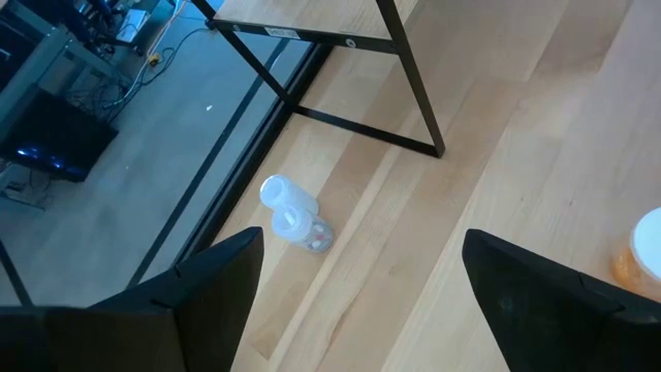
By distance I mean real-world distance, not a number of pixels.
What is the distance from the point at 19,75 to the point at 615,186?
118.55 inches

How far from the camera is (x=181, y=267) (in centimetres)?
7.9

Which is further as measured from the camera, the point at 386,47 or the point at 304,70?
the point at 304,70

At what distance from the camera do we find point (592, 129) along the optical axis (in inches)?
10.51

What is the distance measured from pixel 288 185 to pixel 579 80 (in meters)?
0.27

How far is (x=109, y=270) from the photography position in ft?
6.13

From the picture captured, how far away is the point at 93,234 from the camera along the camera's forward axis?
2.09 metres

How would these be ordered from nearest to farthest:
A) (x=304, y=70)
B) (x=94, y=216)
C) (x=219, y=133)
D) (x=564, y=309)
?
1. (x=564, y=309)
2. (x=304, y=70)
3. (x=219, y=133)
4. (x=94, y=216)

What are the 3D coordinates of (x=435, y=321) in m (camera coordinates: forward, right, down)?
(0.265, 0.081, 0.105)

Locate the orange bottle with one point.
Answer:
(646, 248)

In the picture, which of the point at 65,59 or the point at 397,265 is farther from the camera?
the point at 65,59

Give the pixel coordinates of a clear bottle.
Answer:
[290,211]

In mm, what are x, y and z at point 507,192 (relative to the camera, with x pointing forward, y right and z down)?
(278, 145, 3)

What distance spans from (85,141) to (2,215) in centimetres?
118.9

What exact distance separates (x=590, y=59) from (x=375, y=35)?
0.712 ft

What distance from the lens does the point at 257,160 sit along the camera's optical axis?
1.361ft

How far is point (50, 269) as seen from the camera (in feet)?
7.04

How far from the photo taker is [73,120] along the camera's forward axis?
2314 mm

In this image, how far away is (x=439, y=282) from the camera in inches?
10.81
